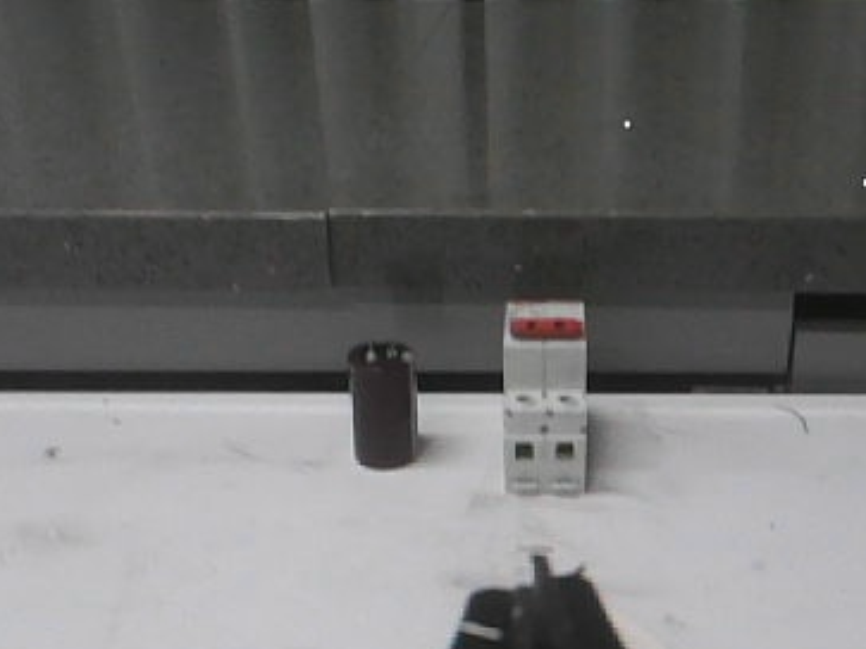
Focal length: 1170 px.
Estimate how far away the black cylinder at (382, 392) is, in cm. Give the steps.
Real span ≈ 5.6 cm
Edge pixels: (379, 344), (388, 468)
Span in the image = √((388 - 379)² + (468 - 344)²) = 124 px
Depth = focal length × real span / span in the image = 1170 × 5.6 / 124 = 52.8 cm
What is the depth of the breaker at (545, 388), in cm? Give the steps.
Real span ≈ 8.4 cm
Edge pixels: (545, 301), (545, 492)
Span in the image = 492 - 301 = 191 px
Depth = focal length × real span / span in the image = 1170 × 8.4 / 191 = 51.5 cm
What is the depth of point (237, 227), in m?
0.56
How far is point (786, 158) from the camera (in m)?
0.63
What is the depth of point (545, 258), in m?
0.56
